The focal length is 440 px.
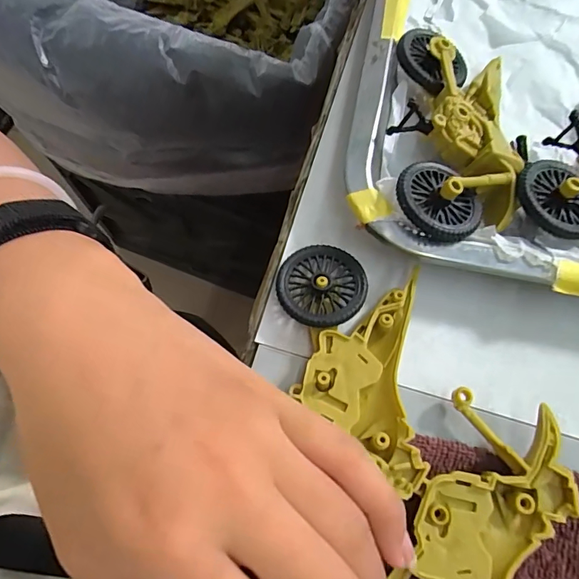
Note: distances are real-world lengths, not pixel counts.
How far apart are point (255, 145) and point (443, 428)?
0.341 meters

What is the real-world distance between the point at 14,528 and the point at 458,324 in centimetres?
23.9

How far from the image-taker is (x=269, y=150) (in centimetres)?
44.5

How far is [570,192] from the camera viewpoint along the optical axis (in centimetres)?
18.4

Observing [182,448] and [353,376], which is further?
[353,376]

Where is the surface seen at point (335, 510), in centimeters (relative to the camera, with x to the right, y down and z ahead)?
(1.3, 6.2, 12.5)

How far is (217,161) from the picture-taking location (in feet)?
1.539

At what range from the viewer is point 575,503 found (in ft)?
0.512

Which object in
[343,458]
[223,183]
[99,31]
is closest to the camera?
[343,458]

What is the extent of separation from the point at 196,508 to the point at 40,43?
44.5 centimetres

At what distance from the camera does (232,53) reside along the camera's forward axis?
1.225 feet

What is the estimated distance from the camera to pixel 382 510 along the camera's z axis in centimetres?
13.4

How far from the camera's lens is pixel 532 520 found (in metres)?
0.158

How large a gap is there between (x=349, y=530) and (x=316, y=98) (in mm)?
340

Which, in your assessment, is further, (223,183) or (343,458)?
(223,183)

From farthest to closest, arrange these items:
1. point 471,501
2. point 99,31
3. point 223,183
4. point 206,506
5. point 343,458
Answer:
point 223,183
point 99,31
point 471,501
point 343,458
point 206,506

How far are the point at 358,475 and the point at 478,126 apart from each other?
16.1 centimetres

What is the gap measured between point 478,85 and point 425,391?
0.146 m

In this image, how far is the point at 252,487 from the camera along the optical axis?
114 mm

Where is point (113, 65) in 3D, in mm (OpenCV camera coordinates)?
(-153, -196, 387)

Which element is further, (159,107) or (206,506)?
(159,107)

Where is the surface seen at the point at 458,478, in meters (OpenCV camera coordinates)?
(0.061, 0.068, 0.161)

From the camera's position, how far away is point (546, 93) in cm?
23.5
